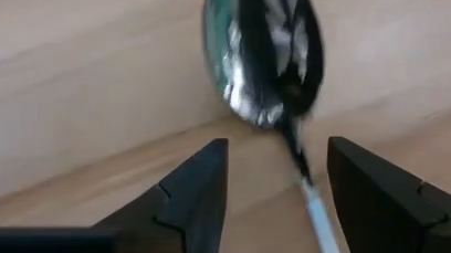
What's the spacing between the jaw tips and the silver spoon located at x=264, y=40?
~0.036 m

